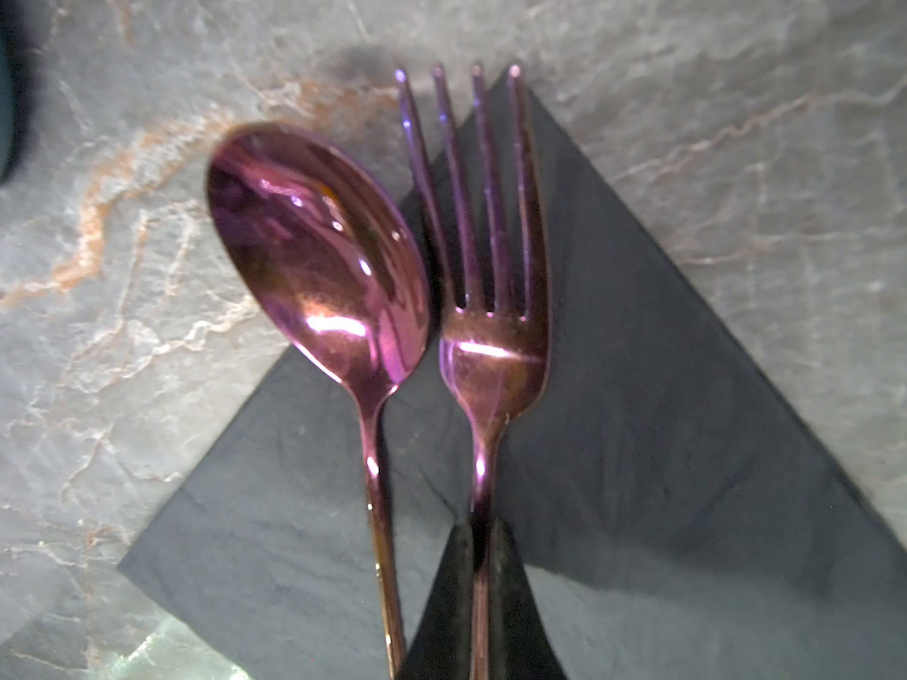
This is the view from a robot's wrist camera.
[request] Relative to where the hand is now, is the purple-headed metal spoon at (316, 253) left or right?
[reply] Left
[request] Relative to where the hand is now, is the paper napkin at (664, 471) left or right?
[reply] Right
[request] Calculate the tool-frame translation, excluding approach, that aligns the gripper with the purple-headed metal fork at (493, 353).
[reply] Right: 0.4 cm, up: 4.8 cm
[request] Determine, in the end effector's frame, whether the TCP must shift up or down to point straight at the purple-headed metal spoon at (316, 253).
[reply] Up
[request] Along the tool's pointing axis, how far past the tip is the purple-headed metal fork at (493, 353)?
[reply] About 0.5 cm
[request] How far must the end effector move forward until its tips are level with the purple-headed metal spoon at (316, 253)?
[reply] About 0.6 cm
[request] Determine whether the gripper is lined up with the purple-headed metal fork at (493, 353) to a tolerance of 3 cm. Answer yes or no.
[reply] No
